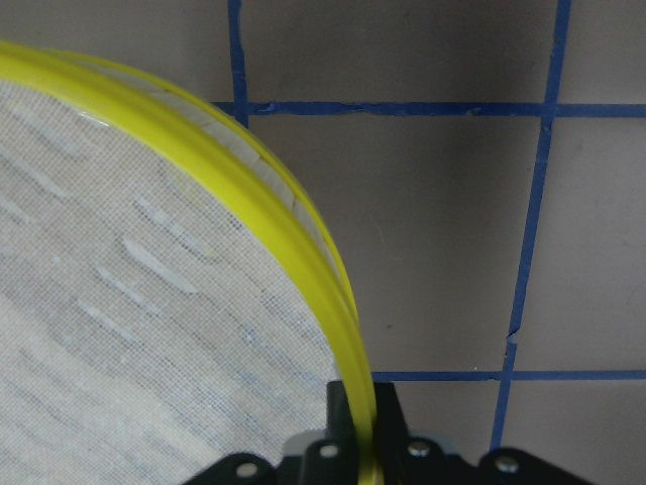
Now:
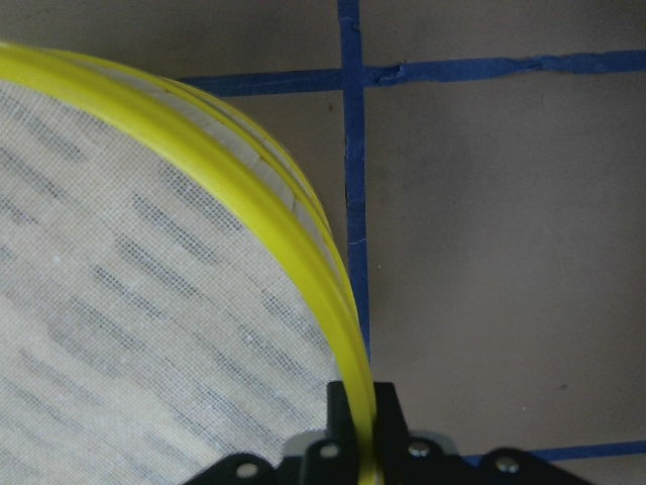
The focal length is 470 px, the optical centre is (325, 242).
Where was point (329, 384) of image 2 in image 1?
moved
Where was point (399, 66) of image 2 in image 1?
[270, 103]
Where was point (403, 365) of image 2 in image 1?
hidden
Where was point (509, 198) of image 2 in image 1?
[345, 193]
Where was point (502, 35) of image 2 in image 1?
[336, 88]
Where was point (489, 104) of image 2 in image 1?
[329, 131]
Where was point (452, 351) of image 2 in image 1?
hidden
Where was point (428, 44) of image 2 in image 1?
[289, 91]
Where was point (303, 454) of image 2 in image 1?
on the gripper
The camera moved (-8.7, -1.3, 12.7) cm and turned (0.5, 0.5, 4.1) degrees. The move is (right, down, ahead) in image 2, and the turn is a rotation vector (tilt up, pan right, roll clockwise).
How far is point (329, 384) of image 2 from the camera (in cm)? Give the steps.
Same point in image 1: it moved, so can't triangulate
Estimated depth ≈ 15.5 cm
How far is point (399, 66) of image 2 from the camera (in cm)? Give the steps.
Same point in image 1: (270, 103)
Lens distortion: small
Without the rotation = (270, 103) rotated by (-0.5, -0.5, -4.1) degrees = (256, 112)
Shift in x = 256 - 399 = -143 px
Pixels from centre = 256 - 325 = -69 px
Depth = (focal length × move right - pixels from centre × move ahead) / shift = (470 × (-8.7) - (-69) × 12.7) / (-143) = (-4089 - (-876.3)) / (-143) = -3212.7 / (-143) = 22.5 cm
